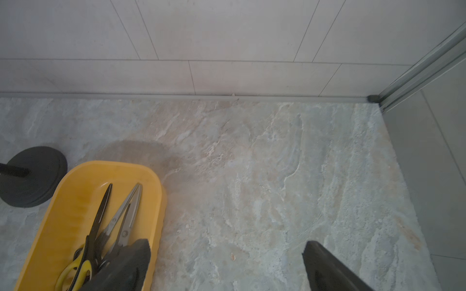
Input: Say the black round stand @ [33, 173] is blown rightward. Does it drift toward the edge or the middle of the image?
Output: The middle.
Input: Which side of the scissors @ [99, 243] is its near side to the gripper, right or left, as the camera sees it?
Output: Right.
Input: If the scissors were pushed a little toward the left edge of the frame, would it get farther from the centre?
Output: Yes.
